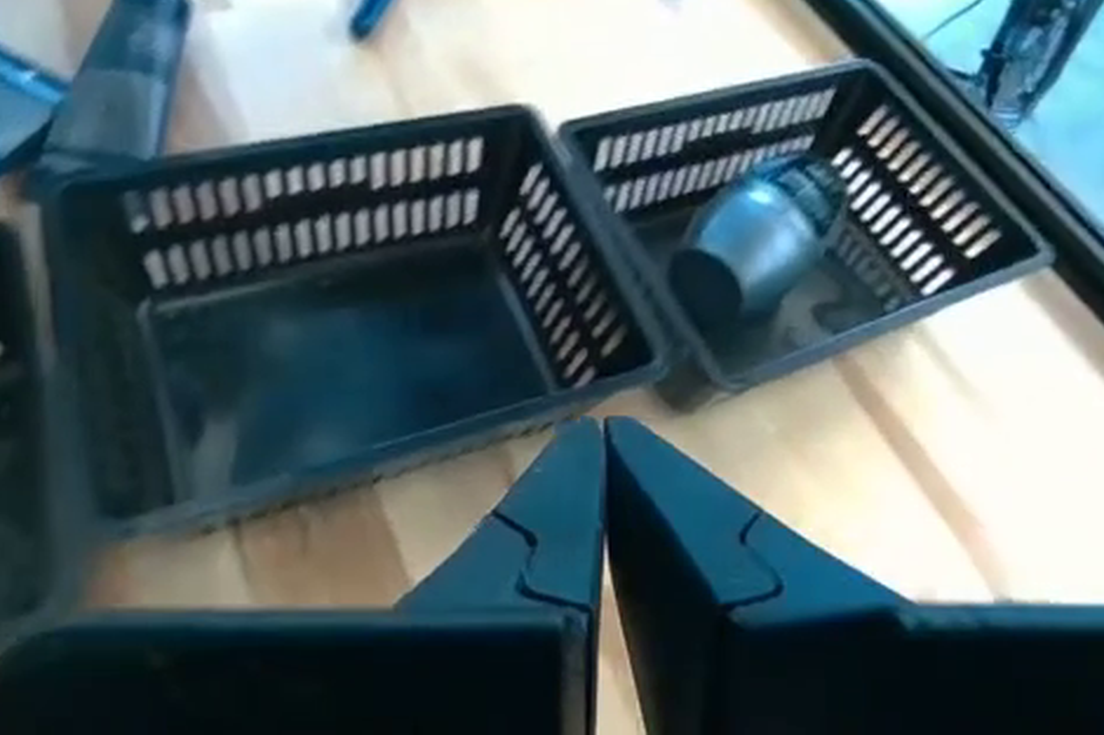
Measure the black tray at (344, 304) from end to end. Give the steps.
True span: about 15.1 cm
Edge pixels: (63, 373), (594, 223)
Apparent span = sqrt((594 - 63)^2 + (373 - 223)^2) = 552 px
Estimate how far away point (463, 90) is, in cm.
34.1
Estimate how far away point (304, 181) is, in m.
0.25
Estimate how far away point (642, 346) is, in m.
0.22
